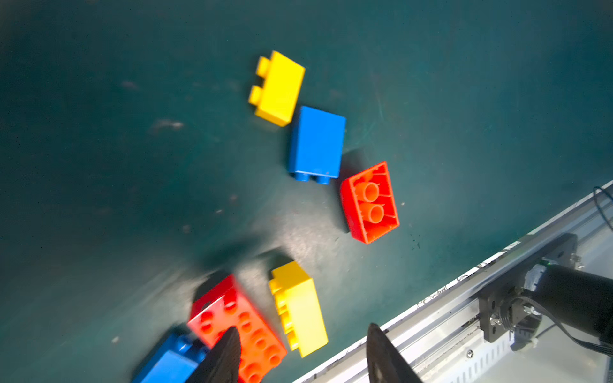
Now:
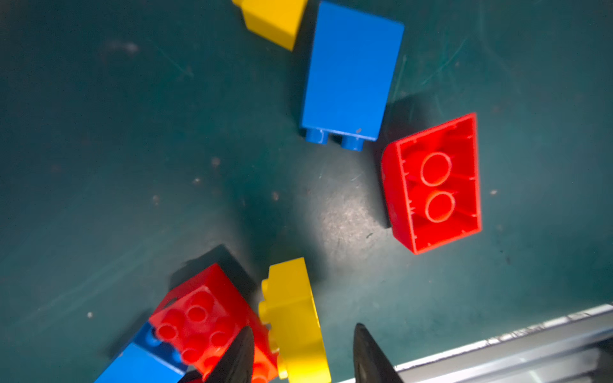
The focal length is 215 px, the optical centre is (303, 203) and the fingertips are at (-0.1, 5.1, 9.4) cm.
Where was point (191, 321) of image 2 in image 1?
[226, 316]
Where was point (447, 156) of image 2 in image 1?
[376, 184]
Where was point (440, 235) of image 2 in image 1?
[379, 231]
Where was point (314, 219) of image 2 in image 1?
[300, 232]
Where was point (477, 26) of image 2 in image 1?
[379, 114]
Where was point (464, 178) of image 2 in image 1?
[385, 196]
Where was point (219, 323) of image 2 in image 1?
[243, 315]
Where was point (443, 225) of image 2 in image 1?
[379, 224]
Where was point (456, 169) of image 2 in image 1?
[381, 192]
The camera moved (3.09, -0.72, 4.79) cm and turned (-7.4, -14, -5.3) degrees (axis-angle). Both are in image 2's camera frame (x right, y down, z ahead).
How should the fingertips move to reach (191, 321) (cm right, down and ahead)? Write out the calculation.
In image 1: (226, 316)
Lens distortion: small
Corrected for the turn = (226, 316) rotated by (7.4, 14, 5.3) degrees = (276, 273)
Disparity in x = 276 - 191 = 85 px
Pixels from centre = 276 - 303 = -27 px
Depth = (focal length * move right - pixels from centre * move ahead) / disparity = (215 * 3.09 - (-27) * 4.79) / 85 = (664.35 - (-129.33)) / 85 = 793.68 / 85 = 9.3 cm
Right of the camera: about -4.9 cm
Down from the camera: about 4.8 cm
From the fingertips = (right, down, depth) - fingertips = (-4.9, 4.8, 9.3) - (-0.1, 5.1, 9.4) = (-4.8, -0.3, -0.1) cm
Between the fingers? maybe
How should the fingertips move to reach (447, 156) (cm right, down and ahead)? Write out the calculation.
In image 1: (376, 184)
Lens distortion: small
Corrected for the turn = (376, 184) rotated by (7.4, 14, 5.3) degrees = (447, 162)
Disparity in y = 162 - 156 = 6 px, too small to triangulate
Depth: about 9.2 cm
Right of the camera = (x - centre x) * depth / focal length = (447 - 303) * 9.2 / 215 = 6.2 cm
Down from the camera = (y - centre y) * depth / focal length = (156 - 203) * 9.2 / 215 = -2.0 cm
From the fingertips = (right, down, depth) - fingertips = (6.2, -2.0, 9.2) - (-0.1, 5.1, 9.4) = (6.3, -7.1, -0.2) cm
Between the fingers? no
